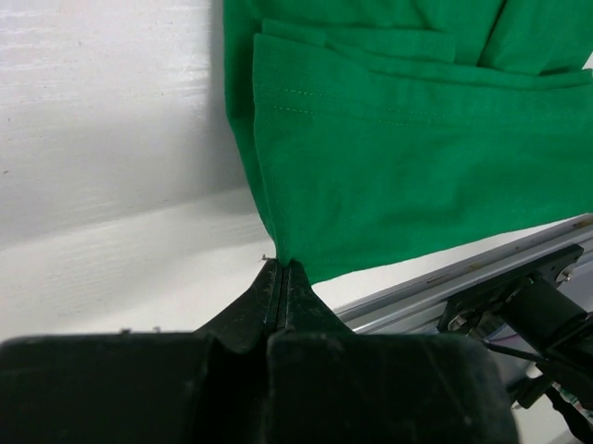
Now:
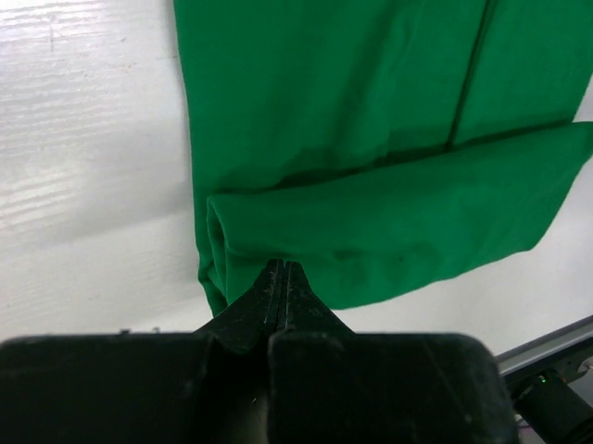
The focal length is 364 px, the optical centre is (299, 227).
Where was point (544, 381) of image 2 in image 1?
[532, 283]
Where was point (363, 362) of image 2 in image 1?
on the gripper
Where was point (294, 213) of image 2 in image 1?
moved
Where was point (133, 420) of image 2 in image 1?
on the gripper
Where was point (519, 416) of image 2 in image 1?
[502, 321]
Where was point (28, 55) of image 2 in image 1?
out of view
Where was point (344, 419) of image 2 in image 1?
on the gripper
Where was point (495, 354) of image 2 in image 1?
[495, 246]
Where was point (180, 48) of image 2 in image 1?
out of view
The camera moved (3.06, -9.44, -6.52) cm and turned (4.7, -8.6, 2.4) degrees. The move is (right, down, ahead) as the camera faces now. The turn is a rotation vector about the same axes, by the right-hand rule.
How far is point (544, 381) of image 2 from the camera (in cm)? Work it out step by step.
In image 1: (532, 283)
Lens distortion: small
With the camera's turn undone = (532, 283) rotated by (-4.7, 8.6, -2.4) degrees = (626, 310)
Disparity in x = 626 − 544 = 82 px
Pixels from centre = 626 − 299 = 327 px
Depth = (focal length × move right − pixels from centre × move ahead) ÷ disparity = (364 × 3.06 − 327 × (-6.52)) ÷ 82 = (1113.84 − (-2132.04)) ÷ 82 = 3245.88 ÷ 82 = 39.6 cm
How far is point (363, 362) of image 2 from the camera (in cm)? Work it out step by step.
In image 1: it moves with the camera, so can't triangulate
Depth ≈ 3.2 cm
